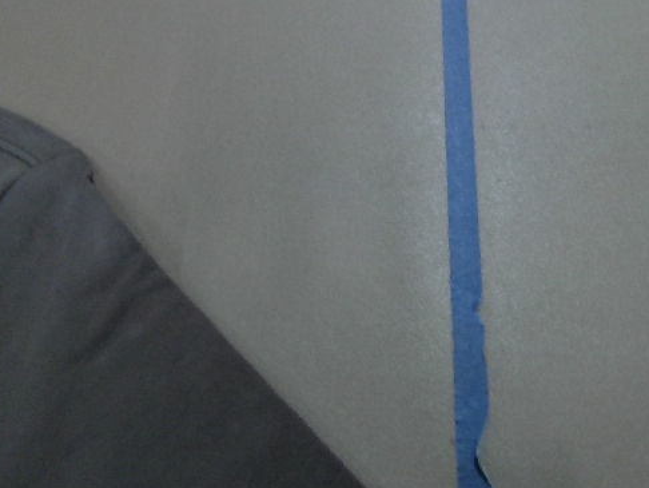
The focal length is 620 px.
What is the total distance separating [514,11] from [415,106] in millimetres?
62

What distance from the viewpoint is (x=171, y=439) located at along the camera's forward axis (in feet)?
0.622

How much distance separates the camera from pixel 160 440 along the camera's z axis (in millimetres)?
190

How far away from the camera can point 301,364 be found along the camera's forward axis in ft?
0.641

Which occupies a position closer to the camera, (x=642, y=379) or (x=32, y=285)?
(x=642, y=379)

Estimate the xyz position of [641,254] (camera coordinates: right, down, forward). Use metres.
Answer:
(0.103, 0.003, 0.199)

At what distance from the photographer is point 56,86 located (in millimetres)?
254

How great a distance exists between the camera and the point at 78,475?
18.8 centimetres

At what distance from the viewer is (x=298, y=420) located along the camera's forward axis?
18.8cm

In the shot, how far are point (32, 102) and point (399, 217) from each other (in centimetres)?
15.8

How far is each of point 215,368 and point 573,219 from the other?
0.418ft

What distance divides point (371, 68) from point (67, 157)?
0.122 metres

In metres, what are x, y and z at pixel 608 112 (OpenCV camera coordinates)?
(0.104, -0.048, 0.222)

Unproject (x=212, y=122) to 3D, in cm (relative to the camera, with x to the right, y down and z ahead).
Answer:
(-4.3, -4.7, 23.8)

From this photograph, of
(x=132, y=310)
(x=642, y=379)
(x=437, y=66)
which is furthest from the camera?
(x=437, y=66)

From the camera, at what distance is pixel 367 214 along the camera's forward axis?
0.705 feet

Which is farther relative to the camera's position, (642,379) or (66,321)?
(66,321)

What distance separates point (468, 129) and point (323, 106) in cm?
5.5

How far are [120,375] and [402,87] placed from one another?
14.4 centimetres

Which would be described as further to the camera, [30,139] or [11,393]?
[30,139]

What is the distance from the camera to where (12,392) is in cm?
20.1

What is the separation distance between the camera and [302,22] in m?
0.255

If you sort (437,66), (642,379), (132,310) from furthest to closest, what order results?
(437,66), (132,310), (642,379)
